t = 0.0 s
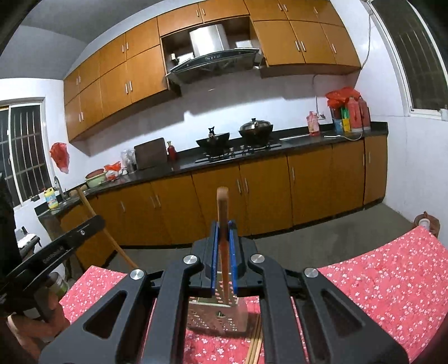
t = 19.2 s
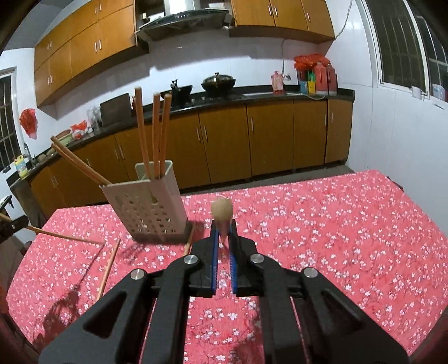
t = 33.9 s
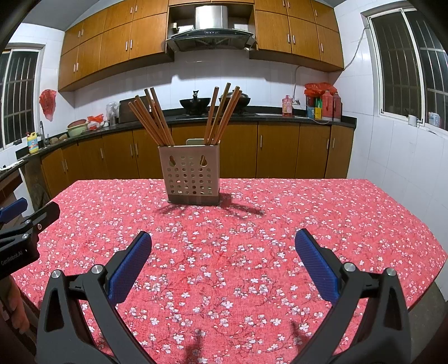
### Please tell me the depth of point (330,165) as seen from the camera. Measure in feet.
5.3

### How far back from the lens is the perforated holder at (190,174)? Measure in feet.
1.2

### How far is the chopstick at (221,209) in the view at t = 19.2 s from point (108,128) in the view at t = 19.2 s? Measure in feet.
5.6

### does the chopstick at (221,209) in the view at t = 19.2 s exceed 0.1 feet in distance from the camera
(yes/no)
yes

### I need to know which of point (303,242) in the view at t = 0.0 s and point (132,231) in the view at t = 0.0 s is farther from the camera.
point (132,231) in the view at t = 0.0 s

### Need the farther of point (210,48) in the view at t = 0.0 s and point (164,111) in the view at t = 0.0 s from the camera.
point (164,111) in the view at t = 0.0 s

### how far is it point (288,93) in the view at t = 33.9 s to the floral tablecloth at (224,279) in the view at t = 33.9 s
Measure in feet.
7.1

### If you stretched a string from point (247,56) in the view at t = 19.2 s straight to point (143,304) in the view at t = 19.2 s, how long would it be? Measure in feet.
6.6

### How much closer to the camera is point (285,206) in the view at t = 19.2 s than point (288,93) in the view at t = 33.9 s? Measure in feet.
4.8

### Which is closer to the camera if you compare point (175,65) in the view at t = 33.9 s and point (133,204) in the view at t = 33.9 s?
point (133,204) in the view at t = 33.9 s

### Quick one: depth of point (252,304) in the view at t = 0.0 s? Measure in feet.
1.0

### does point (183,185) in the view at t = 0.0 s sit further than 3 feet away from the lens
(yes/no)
yes

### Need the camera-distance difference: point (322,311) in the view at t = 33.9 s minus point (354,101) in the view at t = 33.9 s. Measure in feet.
-3.9

